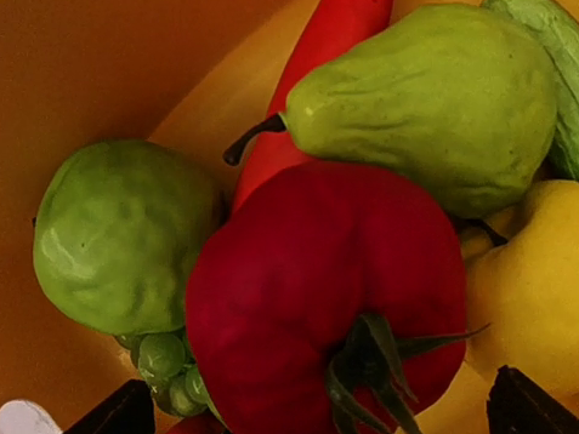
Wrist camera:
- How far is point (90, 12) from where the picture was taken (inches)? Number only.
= 4
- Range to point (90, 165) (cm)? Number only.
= 13
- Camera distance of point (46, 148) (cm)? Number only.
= 13
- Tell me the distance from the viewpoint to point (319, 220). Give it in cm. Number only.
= 9
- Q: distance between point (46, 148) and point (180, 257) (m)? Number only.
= 0.06
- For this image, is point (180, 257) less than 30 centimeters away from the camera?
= Yes.
